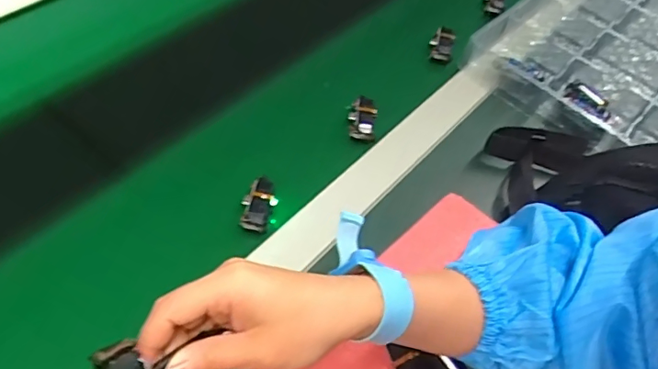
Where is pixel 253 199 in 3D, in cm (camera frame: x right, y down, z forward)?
(-6.5, 1.3, 45.8)

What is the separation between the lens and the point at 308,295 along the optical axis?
29.1 centimetres

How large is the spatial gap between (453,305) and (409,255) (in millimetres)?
112

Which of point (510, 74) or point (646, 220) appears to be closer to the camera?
point (646, 220)

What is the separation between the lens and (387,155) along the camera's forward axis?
1.704ft

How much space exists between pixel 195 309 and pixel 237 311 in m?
0.021

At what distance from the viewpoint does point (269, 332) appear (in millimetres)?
274

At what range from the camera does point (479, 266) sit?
0.353 metres

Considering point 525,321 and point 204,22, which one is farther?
point 204,22

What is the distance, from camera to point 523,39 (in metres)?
0.737

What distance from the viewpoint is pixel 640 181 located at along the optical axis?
44.2 centimetres

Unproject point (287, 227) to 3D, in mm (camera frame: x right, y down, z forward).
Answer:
(-37, 38, 471)

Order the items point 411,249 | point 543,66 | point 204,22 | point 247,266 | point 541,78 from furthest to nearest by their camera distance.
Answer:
1. point 204,22
2. point 543,66
3. point 541,78
4. point 411,249
5. point 247,266

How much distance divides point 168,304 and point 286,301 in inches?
2.35

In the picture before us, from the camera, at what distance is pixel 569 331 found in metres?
0.323

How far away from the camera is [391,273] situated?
1.066 ft

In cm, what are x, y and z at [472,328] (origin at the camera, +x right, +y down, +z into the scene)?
(9.0, 9.0, 33.5)

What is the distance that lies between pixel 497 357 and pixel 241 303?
6.81 inches

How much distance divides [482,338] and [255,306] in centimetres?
15.3

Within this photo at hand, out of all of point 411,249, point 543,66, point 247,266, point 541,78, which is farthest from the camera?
point 543,66

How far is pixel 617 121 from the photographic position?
1.960 feet

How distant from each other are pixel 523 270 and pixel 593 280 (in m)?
0.041

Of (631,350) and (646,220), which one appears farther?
(646,220)
